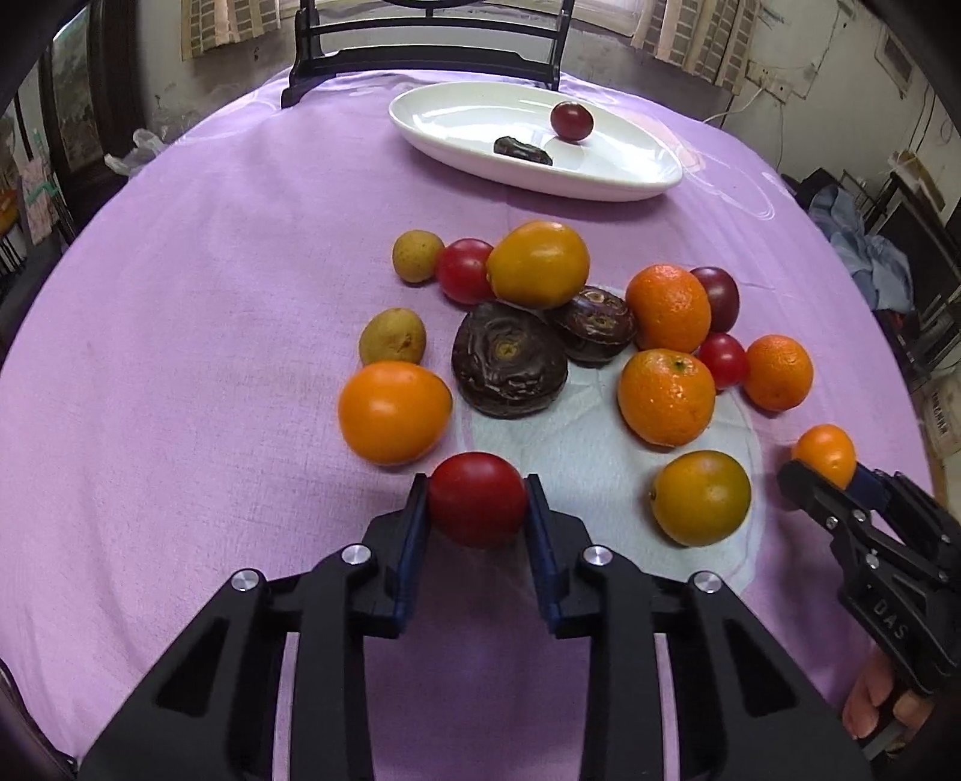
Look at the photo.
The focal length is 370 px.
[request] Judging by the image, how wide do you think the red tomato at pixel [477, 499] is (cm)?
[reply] Somewhere near 2.9 cm.
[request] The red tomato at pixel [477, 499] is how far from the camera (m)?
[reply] Estimated at 0.102 m.
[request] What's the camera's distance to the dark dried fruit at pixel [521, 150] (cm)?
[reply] It's 20.5 cm away.
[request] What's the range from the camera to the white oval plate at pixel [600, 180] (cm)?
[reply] Its depth is about 18.5 cm.
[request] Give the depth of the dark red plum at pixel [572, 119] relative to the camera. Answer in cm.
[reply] Looks like 25.9 cm.
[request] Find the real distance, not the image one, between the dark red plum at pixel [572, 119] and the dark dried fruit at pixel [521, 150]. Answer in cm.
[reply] Somewhere around 11.8 cm.
